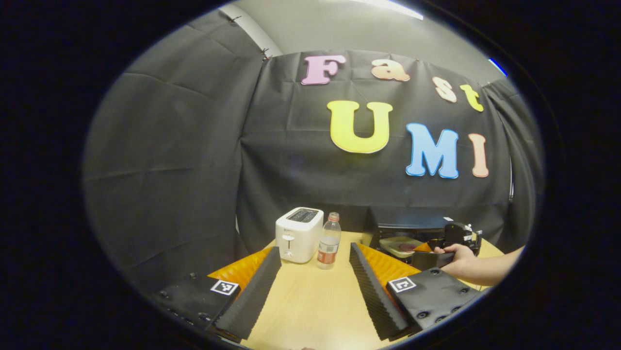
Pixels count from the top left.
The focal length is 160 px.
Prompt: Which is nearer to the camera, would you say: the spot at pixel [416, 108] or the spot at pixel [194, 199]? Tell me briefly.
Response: The spot at pixel [194, 199] is closer to the camera.

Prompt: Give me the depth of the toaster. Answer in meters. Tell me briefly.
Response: Roughly 0.454 m.

